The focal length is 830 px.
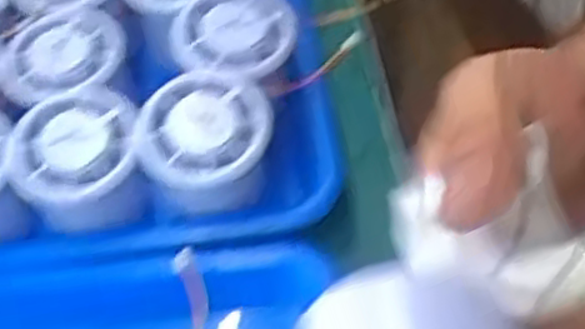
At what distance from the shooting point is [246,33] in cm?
38.9

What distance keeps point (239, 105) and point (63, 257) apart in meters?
0.10

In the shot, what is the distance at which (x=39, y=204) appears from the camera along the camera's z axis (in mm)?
355

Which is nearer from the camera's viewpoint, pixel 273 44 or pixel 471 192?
pixel 471 192

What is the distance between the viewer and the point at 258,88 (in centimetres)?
37.8

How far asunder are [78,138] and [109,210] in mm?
34

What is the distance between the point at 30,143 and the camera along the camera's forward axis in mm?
358

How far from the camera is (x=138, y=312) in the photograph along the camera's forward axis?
0.37 metres

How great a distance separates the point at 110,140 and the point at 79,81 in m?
0.04

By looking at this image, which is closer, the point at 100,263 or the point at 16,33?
the point at 100,263

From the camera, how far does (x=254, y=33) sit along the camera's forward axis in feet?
1.28

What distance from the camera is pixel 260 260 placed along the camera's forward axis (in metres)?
0.36

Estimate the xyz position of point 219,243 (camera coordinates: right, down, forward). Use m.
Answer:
(-0.033, 0.035, 0.367)

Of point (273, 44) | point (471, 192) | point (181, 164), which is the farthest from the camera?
point (273, 44)

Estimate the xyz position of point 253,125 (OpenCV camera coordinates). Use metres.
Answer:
(-0.017, -0.017, 0.365)

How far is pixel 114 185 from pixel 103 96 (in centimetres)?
4.6

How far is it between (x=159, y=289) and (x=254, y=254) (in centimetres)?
4.5

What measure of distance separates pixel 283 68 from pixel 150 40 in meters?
0.08

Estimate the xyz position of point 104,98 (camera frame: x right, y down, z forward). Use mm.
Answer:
(-86, -30, 374)

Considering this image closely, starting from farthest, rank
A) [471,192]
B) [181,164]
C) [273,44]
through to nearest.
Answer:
[273,44] → [181,164] → [471,192]

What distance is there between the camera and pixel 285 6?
407 mm

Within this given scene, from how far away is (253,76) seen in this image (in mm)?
380

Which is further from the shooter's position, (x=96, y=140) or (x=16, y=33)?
(x=16, y=33)
